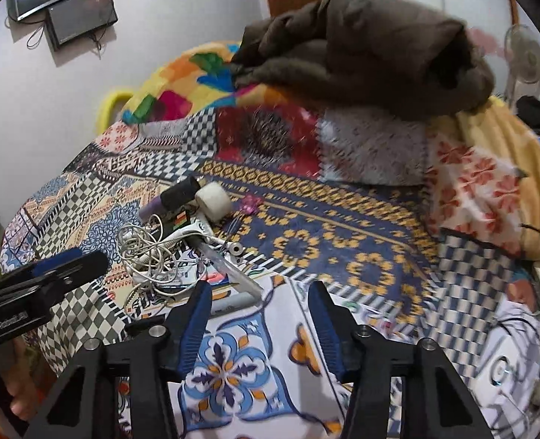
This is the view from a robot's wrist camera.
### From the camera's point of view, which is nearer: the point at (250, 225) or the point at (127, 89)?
The point at (250, 225)

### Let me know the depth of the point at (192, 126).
Approximately 43.0 centimeters

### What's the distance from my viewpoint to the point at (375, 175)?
Approximately 27.9 centimeters

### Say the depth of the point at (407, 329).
Approximately 17.1 centimeters

